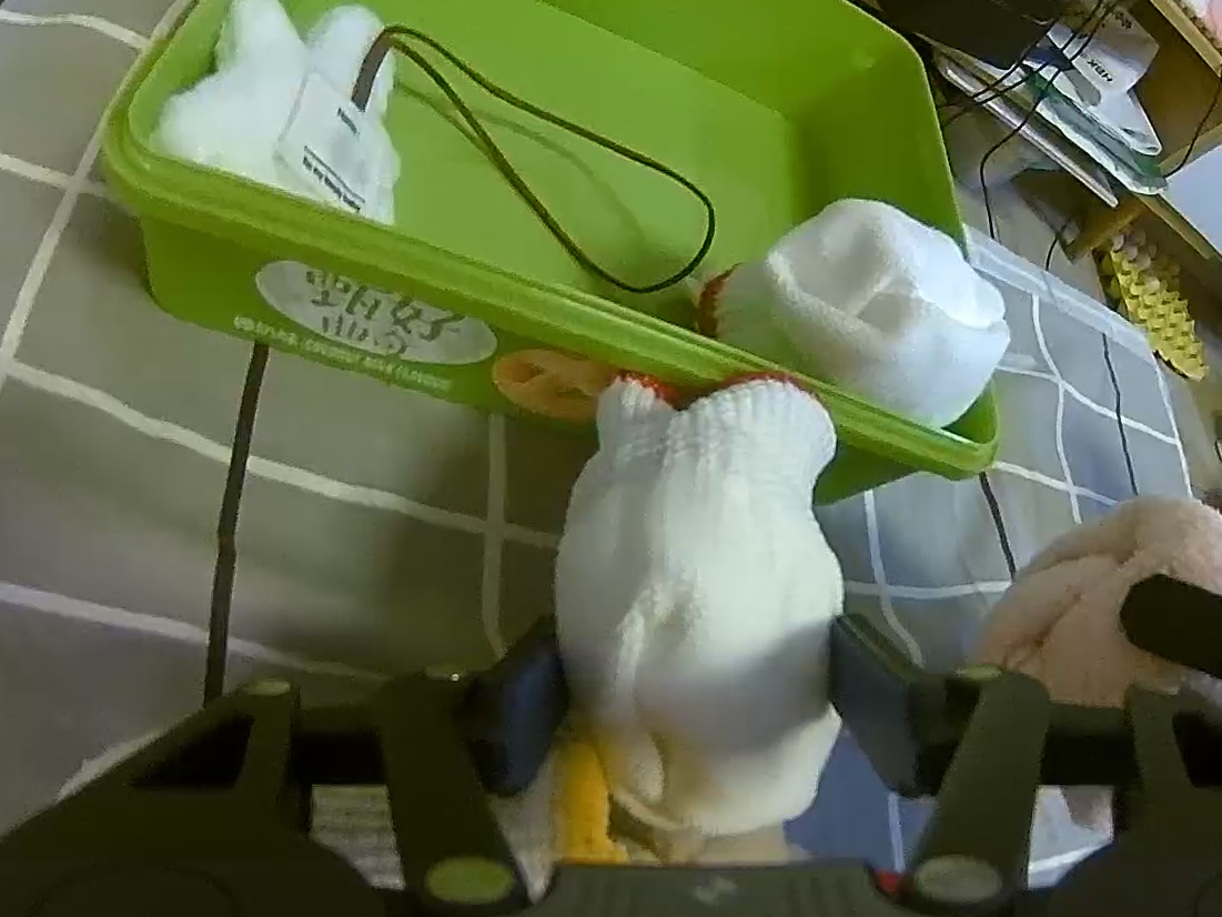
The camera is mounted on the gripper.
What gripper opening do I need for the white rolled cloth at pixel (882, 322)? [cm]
It's about 7.3 cm across.
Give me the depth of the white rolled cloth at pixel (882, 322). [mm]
Depth: 198 mm.
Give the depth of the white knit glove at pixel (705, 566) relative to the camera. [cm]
Roughly 13.6 cm.
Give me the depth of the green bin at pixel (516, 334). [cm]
Depth: 18.9 cm.
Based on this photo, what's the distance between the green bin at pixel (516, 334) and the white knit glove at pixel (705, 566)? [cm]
~8.3 cm
